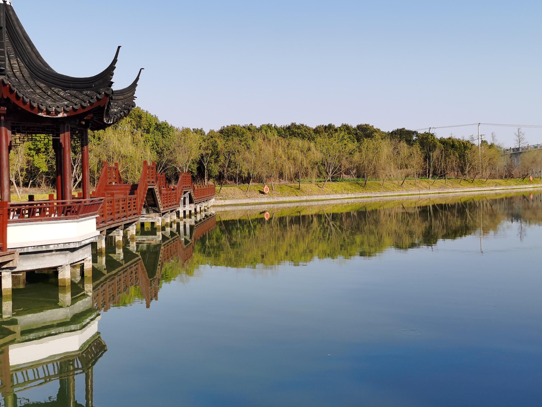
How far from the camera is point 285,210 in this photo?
98.3 feet

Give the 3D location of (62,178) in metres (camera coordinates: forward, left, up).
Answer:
(10.03, 3.80, 0.47)

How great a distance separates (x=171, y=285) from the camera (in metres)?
10.8

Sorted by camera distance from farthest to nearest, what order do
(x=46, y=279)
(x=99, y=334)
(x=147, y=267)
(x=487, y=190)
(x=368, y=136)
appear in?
(x=368, y=136), (x=487, y=190), (x=147, y=267), (x=46, y=279), (x=99, y=334)

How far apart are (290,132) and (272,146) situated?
52.5 feet

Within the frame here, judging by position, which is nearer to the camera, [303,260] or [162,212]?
[303,260]

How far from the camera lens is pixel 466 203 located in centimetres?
3324

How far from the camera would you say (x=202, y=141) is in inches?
1475

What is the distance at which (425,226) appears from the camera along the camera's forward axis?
1987 centimetres

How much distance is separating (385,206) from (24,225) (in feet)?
82.3

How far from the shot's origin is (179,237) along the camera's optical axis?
18.5 meters

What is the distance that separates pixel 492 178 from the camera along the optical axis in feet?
182

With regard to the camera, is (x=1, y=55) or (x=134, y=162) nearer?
(x=1, y=55)

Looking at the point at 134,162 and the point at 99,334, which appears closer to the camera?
the point at 99,334

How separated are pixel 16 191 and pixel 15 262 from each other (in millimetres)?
21937

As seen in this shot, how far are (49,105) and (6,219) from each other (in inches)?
76.2

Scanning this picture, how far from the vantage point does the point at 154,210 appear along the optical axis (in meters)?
19.6

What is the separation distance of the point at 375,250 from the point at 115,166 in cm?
782

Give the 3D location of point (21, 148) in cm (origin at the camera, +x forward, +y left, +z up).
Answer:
(2619, 1193, 263)

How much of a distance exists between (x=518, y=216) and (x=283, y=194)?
17900 millimetres

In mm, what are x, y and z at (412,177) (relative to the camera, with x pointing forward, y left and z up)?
(50477, -13206, 2435)

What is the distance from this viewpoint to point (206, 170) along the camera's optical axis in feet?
120

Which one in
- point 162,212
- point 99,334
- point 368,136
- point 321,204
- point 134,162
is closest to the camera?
point 99,334
